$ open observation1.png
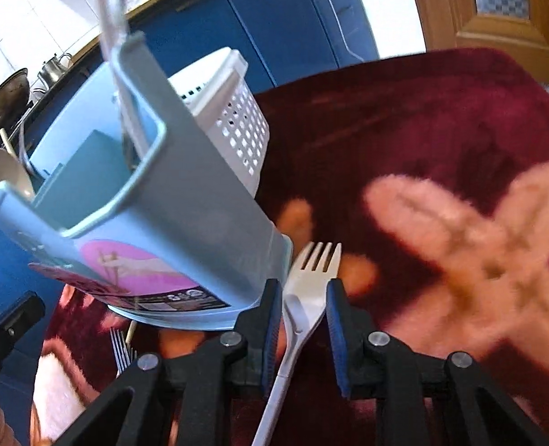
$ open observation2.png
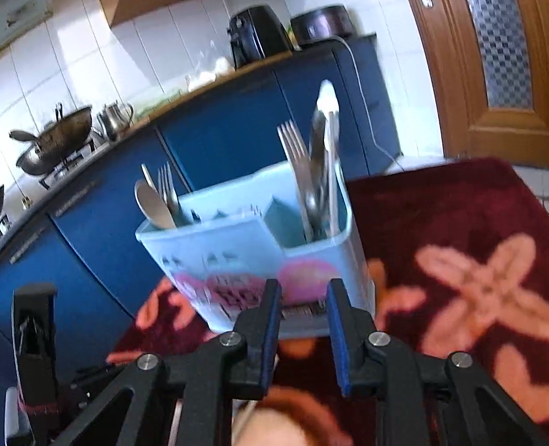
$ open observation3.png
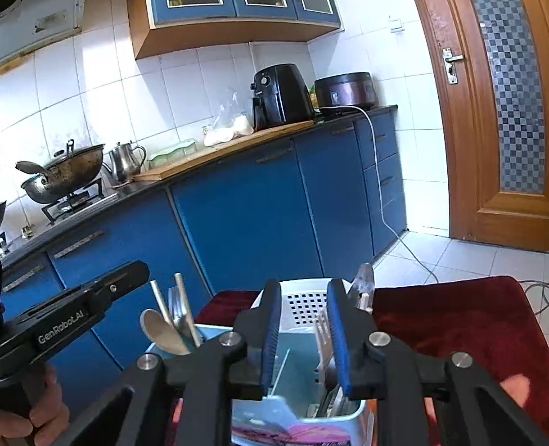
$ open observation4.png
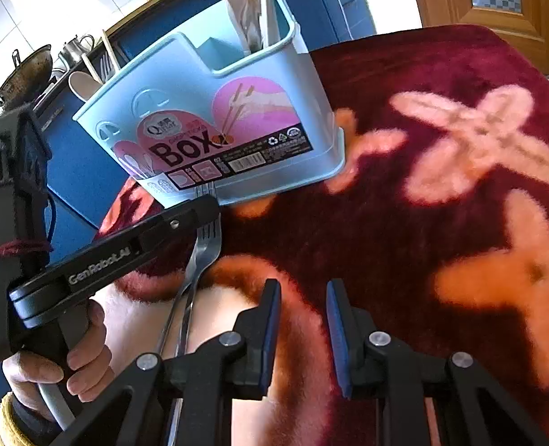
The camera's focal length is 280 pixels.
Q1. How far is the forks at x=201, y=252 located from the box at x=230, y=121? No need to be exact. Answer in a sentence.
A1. My estimate is 4 inches.

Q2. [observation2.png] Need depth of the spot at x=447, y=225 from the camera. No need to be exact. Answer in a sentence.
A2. It's about 11 inches away.

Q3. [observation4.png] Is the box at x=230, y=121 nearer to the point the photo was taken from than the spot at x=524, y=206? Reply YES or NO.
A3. NO

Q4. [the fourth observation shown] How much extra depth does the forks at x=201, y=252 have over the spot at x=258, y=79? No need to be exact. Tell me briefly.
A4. Estimated 2 inches.

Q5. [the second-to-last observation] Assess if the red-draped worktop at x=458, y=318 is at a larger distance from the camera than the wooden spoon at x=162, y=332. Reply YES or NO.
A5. YES

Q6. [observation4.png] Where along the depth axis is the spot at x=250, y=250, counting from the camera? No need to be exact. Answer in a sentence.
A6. The depth is 7 inches.

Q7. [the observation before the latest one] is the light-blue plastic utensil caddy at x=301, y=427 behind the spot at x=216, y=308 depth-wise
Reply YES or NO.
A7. NO

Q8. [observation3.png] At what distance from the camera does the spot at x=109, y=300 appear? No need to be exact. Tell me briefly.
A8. Looks like 6 inches.

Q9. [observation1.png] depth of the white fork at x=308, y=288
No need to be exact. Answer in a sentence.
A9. I'd say 6 inches.

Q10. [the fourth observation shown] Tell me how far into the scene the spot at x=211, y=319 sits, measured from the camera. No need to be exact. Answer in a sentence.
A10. The depth is 6 inches.

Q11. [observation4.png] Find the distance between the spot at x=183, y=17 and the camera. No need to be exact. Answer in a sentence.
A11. The spot at x=183, y=17 sits about 24 inches away.

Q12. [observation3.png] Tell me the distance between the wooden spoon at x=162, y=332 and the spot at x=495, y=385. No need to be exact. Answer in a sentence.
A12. The distance is about 10 inches.

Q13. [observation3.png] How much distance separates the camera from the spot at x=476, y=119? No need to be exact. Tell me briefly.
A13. About 38 inches.

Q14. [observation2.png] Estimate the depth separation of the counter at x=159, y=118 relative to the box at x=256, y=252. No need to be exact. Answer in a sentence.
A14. That's about 19 inches.

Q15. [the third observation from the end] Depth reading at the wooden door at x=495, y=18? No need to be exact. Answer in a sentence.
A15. The camera is 26 inches from the wooden door at x=495, y=18.

